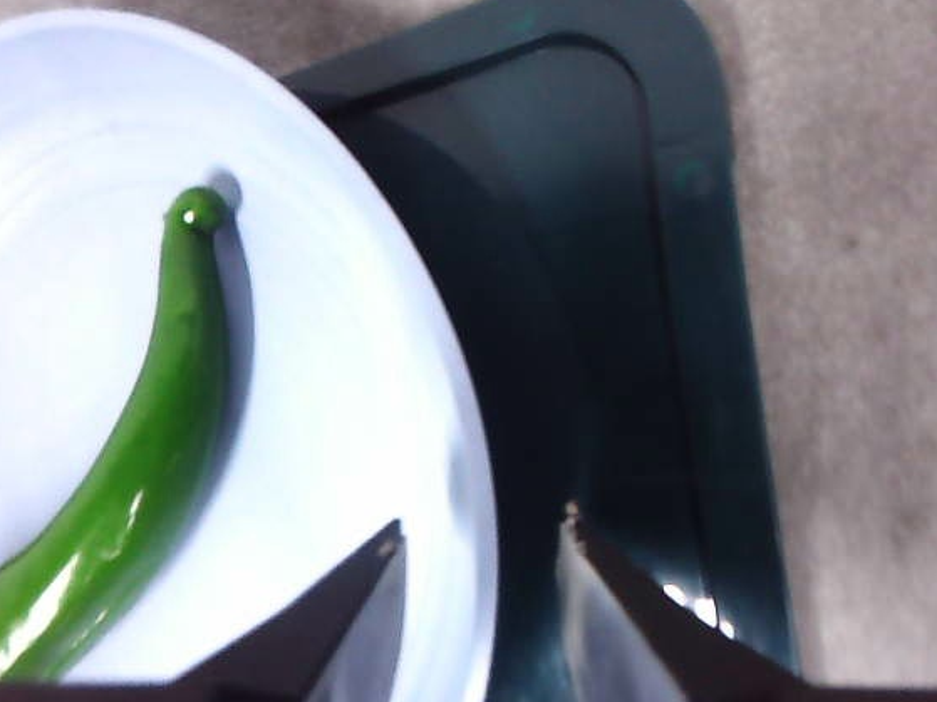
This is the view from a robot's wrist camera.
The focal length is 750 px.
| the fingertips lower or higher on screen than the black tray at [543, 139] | lower |
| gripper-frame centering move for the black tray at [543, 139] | right 10 mm, up 65 mm |
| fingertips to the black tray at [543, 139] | 77 mm |
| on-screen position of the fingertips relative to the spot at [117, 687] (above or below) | above |
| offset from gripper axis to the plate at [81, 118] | left 91 mm, up 68 mm |
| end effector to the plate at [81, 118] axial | 78 mm |
